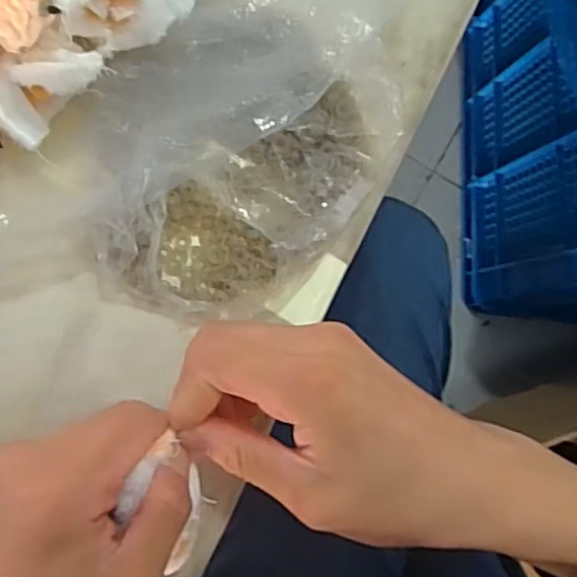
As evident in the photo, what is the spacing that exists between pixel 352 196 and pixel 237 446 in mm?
140

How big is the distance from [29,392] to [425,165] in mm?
952

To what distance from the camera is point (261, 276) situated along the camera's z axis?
33.3 centimetres

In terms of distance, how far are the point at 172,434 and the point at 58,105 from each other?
178mm

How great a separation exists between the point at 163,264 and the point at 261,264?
5.1 cm

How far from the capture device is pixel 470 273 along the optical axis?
1090 mm

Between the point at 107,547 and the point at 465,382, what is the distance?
94.1 cm

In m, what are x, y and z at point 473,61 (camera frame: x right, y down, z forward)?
(0.307, -0.398, 1.121)

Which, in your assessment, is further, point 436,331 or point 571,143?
point 571,143

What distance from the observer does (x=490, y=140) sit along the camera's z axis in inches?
42.70

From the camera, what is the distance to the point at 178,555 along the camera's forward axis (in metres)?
0.282

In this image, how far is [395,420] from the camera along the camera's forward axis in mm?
251

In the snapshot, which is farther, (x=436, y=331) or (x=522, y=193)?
(x=522, y=193)

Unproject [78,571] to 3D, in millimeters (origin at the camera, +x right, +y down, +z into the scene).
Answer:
(-81, 106, 240)

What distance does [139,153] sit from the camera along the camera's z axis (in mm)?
292

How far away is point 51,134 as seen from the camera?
0.988 ft

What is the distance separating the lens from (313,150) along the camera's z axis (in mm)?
342

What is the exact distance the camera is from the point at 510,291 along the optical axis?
103.8 cm

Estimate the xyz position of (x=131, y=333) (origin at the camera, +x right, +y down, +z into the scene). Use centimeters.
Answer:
(-8.3, 2.2, 31.8)

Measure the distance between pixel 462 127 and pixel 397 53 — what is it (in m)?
0.815
